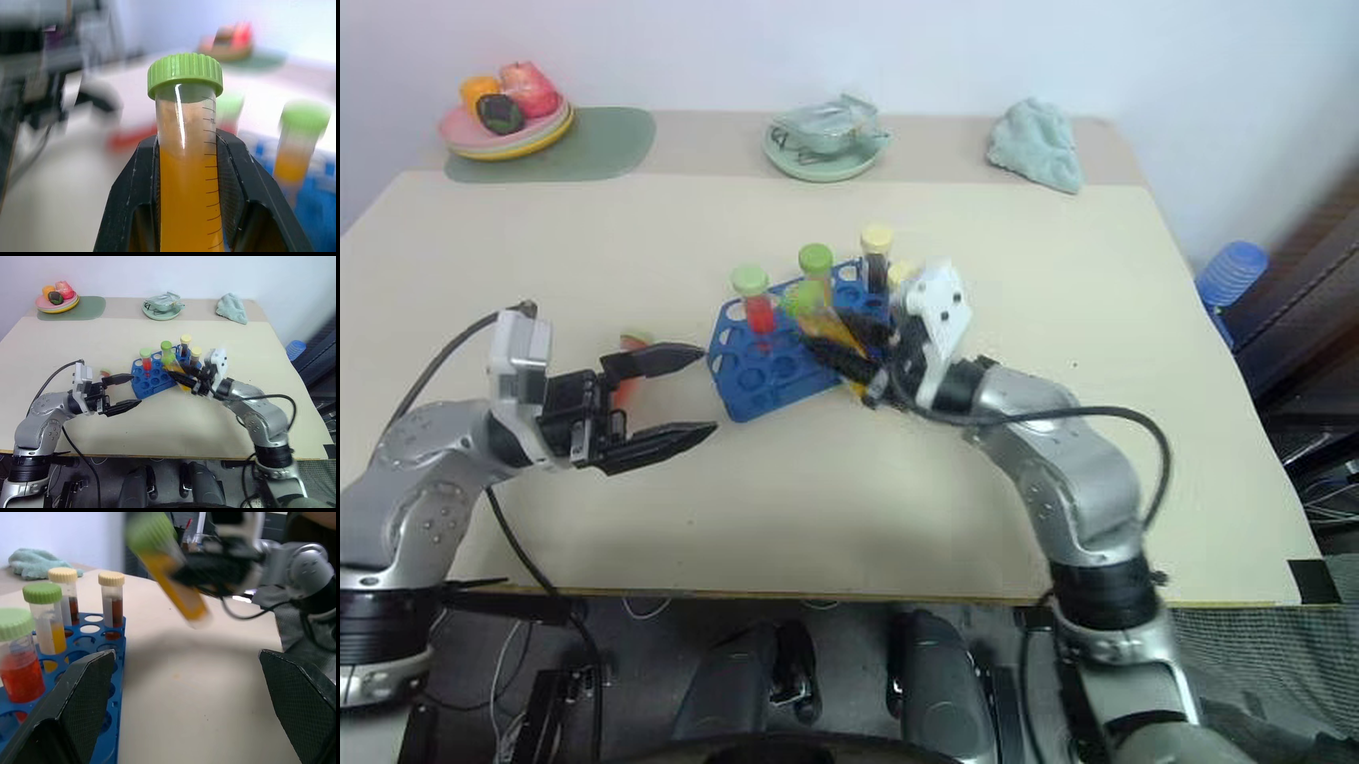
Input: Less than 2 in from the camera: is that where the surface at [149, 72] is? Reply YES or NO.
Output: NO
Input: Determine whether the green cap at [185, 73] is positioned at a distance of less than 4 in from the camera. Reply YES or NO.
Output: YES
Input: Camera-to-surface at [285, 119] range?
Output: 6.5 in
Input: Does the surface at [209, 87] or the surface at [292, 118] sit farther from the camera?
Output: the surface at [292, 118]
Input: camera to the surface at [276, 165] distance pls
Output: 7.5 in
Input: Compute the depth of the surface at [155, 168] in camera coordinates.
Output: 2.9 in
Input: camera to the surface at [173, 71] distance pls
Output: 3.2 in
